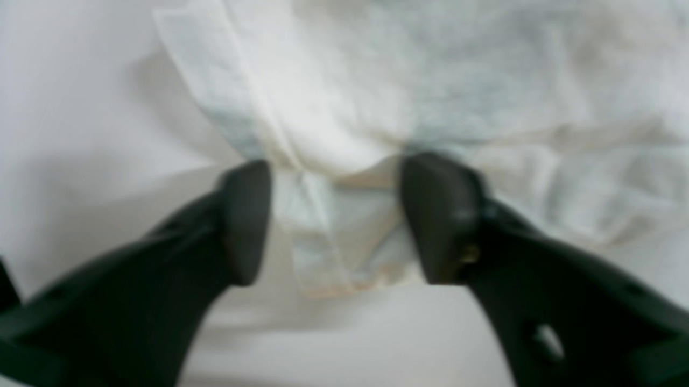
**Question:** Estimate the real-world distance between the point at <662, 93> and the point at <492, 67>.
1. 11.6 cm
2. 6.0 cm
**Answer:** 2

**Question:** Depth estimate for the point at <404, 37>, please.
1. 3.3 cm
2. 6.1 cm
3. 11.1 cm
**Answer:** 3

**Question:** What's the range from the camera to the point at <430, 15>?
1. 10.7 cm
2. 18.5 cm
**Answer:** 1

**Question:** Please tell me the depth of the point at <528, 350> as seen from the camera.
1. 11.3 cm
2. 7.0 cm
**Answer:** 2

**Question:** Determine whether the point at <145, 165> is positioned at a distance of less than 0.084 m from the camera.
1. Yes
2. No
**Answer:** 2

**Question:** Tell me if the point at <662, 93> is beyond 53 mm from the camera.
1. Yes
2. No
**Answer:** 1

